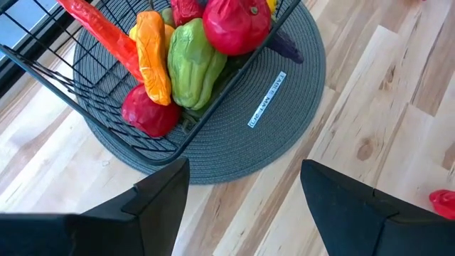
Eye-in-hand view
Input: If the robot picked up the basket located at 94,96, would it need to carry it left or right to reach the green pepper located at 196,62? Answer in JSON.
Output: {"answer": "right"}
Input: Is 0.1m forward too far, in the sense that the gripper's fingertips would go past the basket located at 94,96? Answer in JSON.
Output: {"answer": false}
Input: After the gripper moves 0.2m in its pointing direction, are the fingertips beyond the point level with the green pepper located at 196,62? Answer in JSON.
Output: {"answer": true}
